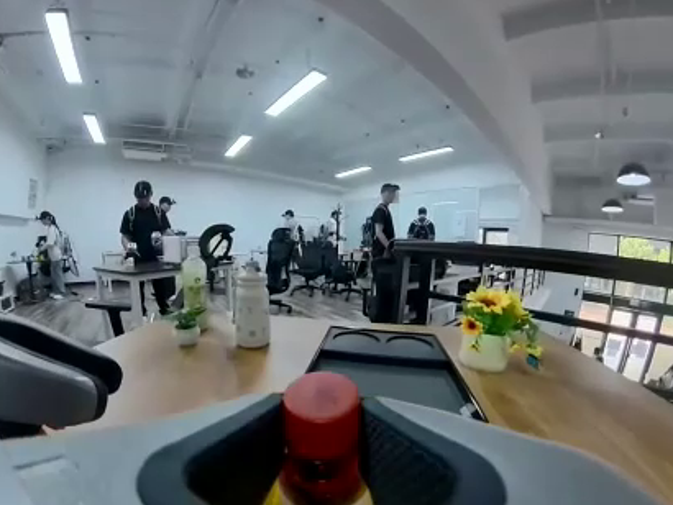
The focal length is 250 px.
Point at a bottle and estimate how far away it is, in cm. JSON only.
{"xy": [253, 297], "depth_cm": 51.4}
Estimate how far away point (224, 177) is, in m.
5.333
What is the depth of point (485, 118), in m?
1.670
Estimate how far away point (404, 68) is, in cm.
276.5
